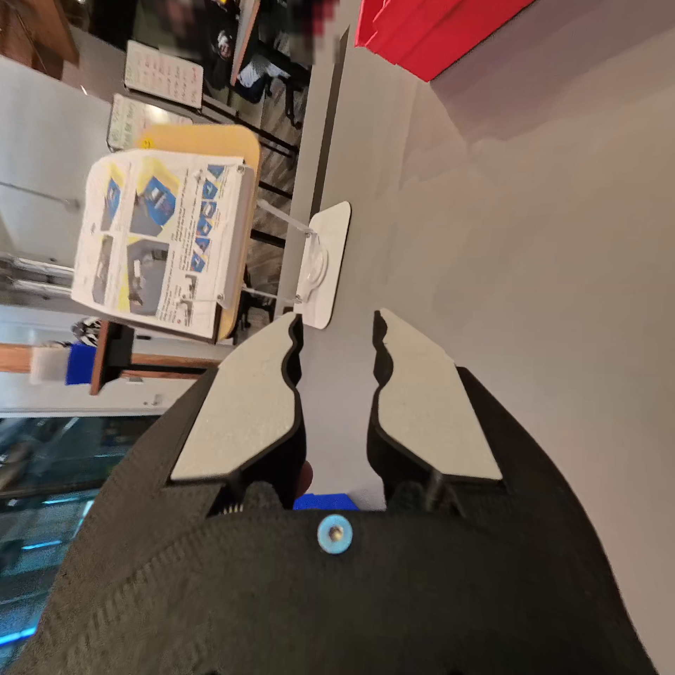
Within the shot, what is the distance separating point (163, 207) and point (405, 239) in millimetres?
392

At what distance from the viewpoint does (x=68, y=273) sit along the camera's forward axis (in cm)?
340.9

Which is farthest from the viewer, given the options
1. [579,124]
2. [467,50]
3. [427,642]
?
[467,50]

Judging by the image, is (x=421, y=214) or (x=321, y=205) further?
(x=321, y=205)

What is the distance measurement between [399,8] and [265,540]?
1.354 ft

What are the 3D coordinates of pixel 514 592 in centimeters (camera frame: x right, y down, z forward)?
(2.7, 3.8, 4.3)

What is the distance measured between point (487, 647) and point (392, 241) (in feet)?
1.260

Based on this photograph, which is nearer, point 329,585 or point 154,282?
point 329,585

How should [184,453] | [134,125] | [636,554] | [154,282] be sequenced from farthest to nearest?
[134,125]
[154,282]
[636,554]
[184,453]

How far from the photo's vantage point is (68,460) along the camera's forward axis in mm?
3857

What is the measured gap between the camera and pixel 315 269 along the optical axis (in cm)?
54.1

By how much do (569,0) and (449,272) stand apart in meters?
0.224

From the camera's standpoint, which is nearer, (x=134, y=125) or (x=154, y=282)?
(x=154, y=282)

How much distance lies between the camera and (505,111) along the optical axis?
0.860 ft

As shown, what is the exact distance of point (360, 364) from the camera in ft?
1.325

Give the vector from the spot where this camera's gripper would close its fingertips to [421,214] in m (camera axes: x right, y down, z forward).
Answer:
(0.100, -0.136, 0.196)

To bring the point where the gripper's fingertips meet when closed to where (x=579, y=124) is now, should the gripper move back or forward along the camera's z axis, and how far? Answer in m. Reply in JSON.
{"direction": "forward", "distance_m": 0.068}

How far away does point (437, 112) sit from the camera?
33.6 centimetres

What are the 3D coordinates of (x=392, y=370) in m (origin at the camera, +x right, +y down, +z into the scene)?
(0.018, 0.011, 0.091)

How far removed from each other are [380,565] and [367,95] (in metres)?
0.619

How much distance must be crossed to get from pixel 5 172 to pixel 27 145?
404 mm

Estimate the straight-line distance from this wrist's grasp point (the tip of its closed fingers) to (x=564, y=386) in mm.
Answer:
176

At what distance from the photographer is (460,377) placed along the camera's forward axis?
88 millimetres

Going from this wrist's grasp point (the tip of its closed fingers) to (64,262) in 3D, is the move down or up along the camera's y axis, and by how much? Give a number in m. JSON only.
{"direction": "up", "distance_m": 0.928}

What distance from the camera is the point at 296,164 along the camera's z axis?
9.438ft

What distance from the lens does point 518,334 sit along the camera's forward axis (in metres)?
0.230

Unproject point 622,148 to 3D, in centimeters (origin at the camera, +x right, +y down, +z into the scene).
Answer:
(18.9, -12.6, 18.8)
